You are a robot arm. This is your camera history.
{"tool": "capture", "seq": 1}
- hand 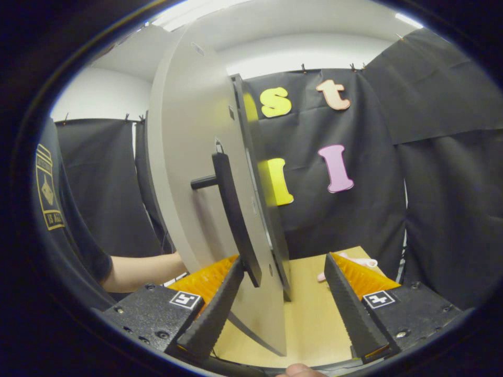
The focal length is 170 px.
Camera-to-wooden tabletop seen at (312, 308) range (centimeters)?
44.3
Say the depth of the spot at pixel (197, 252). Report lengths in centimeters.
12.4
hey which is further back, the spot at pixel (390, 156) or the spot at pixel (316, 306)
spot at pixel (390, 156)
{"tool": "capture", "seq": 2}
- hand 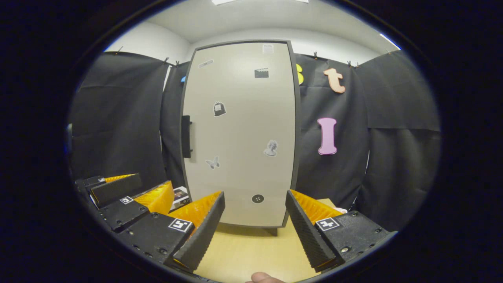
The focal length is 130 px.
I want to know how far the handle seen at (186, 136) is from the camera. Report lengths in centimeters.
38.9
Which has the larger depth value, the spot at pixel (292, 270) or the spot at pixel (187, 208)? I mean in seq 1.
spot at pixel (292, 270)
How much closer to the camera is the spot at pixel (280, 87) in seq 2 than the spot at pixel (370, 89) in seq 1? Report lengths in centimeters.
39.8
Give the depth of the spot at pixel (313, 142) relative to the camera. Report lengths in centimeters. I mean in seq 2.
85.3
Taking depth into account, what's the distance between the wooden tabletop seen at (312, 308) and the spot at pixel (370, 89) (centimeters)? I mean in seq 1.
146.4
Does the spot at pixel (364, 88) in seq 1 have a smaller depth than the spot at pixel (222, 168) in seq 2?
No.
